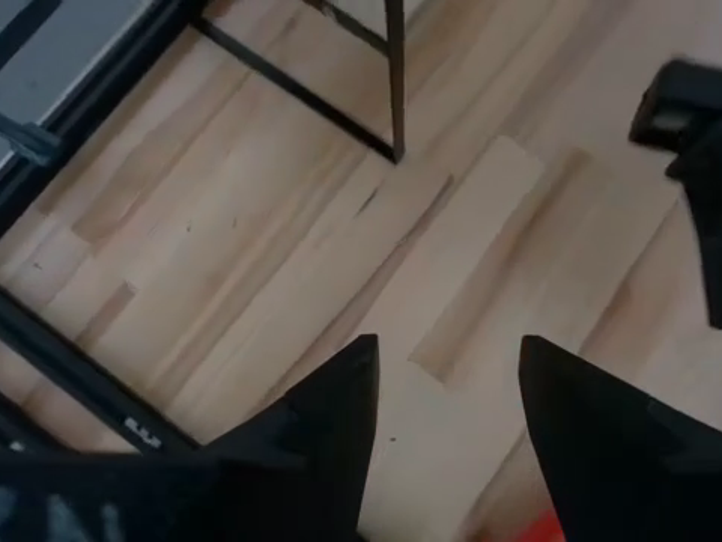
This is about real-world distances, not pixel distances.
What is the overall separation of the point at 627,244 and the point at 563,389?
307 mm

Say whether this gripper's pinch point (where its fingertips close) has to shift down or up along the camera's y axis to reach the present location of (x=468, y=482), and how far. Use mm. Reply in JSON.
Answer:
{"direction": "down", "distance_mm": 122}

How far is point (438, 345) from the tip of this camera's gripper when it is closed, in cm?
23.4

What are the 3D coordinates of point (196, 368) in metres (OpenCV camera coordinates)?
(-0.114, 0.068, 0.350)

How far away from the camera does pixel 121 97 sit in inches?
15.24

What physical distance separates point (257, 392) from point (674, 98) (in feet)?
0.969

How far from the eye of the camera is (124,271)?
1.204ft

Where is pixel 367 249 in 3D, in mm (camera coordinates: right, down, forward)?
(6, -16, 353)

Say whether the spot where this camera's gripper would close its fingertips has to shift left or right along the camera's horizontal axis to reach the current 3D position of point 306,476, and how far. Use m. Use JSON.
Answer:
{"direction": "left", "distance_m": 0.027}

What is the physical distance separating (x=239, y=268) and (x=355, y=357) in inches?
11.08

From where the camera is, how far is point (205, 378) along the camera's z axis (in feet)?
1.143

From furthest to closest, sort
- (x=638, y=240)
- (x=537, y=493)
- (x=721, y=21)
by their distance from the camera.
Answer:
(x=721, y=21) → (x=638, y=240) → (x=537, y=493)

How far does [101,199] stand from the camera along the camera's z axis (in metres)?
0.378

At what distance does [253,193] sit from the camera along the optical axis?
1.208 feet

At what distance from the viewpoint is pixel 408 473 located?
1.065 ft

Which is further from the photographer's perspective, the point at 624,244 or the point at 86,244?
the point at 86,244

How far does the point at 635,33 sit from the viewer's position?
36.2cm

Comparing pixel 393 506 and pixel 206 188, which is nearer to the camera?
pixel 393 506

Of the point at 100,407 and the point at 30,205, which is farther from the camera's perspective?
the point at 30,205

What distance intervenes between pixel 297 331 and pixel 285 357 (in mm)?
19

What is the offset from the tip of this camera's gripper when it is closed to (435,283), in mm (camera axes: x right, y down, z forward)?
(33, -11, 237)

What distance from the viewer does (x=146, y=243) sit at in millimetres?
369

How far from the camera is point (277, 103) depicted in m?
0.378

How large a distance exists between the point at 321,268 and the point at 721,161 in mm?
248

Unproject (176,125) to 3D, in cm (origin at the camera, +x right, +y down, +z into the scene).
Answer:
(-13.8, -11.0, 38.3)

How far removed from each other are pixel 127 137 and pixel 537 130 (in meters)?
0.310

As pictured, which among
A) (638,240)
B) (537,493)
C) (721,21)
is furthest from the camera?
(721,21)
